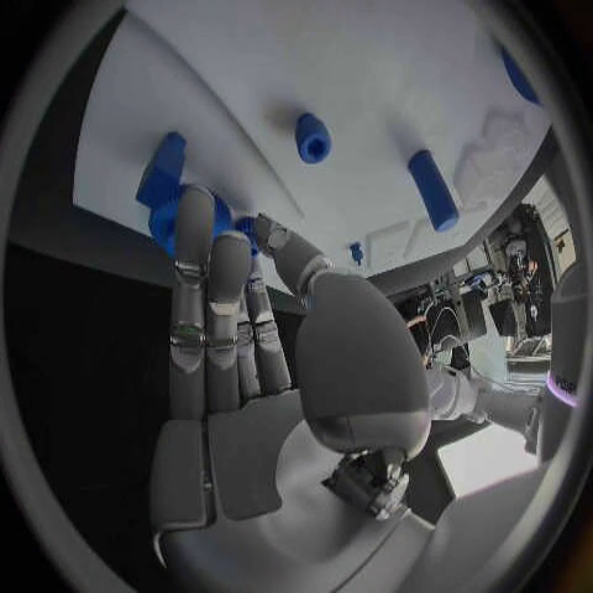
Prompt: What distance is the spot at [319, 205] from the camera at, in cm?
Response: 12

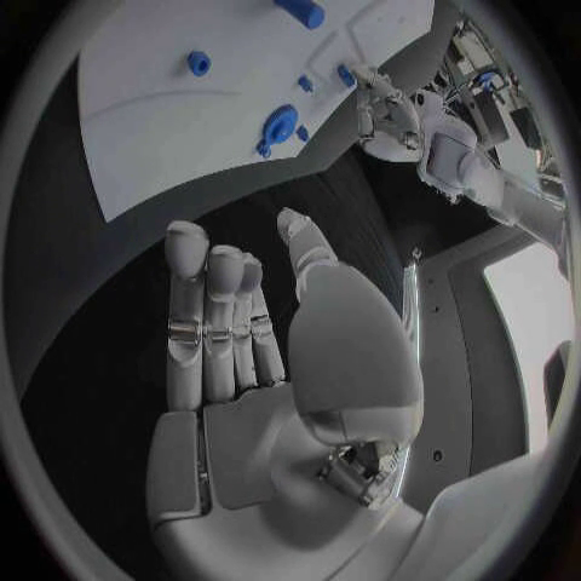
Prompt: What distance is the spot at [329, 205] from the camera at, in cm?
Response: 127

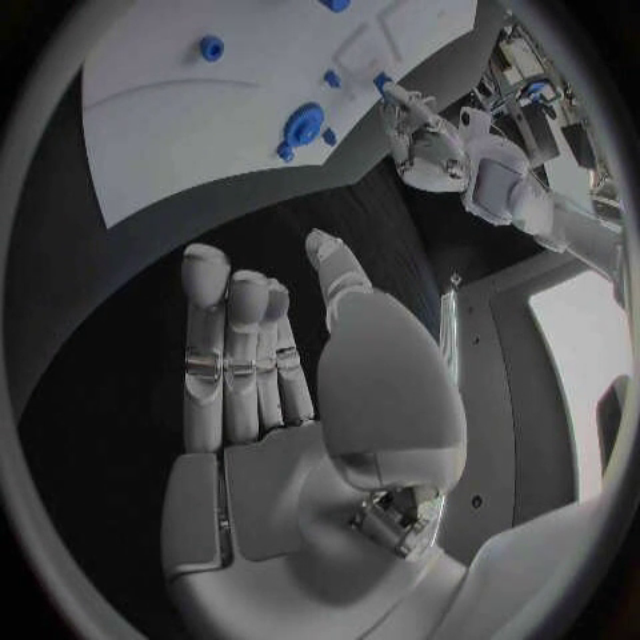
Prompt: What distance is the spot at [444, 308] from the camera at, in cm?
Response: 230

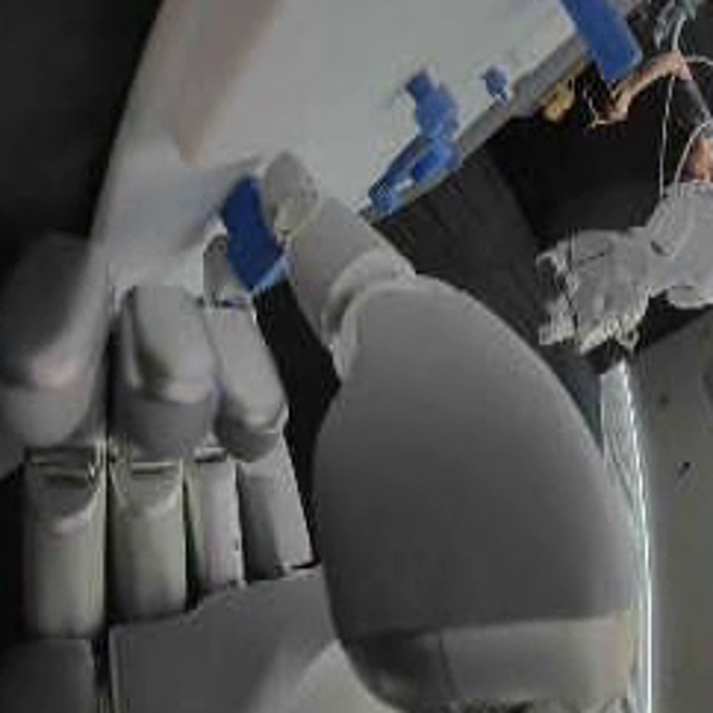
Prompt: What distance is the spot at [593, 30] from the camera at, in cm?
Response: 11

